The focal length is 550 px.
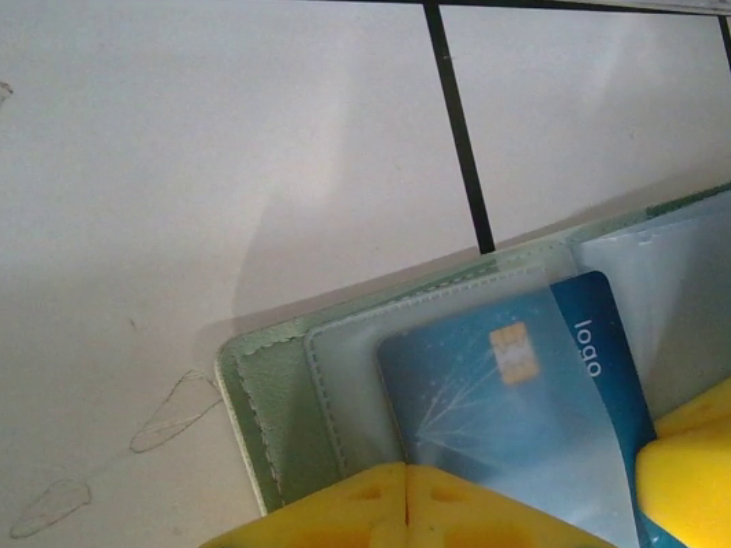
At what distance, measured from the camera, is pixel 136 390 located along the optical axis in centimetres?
8.4

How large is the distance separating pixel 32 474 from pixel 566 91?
0.129 m

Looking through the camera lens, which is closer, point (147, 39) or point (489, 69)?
point (147, 39)

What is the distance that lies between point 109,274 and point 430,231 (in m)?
0.058

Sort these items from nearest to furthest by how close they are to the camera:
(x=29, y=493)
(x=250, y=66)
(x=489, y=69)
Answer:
(x=29, y=493), (x=250, y=66), (x=489, y=69)

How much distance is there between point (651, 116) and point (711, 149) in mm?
23

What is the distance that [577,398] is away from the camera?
0.105 metres

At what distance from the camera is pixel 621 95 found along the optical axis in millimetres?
134

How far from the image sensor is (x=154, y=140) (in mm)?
91

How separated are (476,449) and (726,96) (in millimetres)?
128

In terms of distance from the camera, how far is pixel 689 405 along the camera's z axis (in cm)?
11.6

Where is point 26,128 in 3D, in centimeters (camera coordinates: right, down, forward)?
(-5.1, -2.2, 8.4)

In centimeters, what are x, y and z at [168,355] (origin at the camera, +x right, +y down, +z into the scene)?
(-3.1, 1.3, 8.7)

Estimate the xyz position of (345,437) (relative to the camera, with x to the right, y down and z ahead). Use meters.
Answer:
(-0.003, 0.028, 0.093)

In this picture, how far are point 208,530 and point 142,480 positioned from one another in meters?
0.013

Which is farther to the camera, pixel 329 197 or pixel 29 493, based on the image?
pixel 329 197

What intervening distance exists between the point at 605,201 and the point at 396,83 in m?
0.058

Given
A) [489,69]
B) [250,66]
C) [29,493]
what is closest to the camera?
[29,493]

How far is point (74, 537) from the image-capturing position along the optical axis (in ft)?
0.258

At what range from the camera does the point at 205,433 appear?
0.087 m

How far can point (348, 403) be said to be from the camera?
0.094 m

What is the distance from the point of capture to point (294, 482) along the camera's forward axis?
0.090 metres
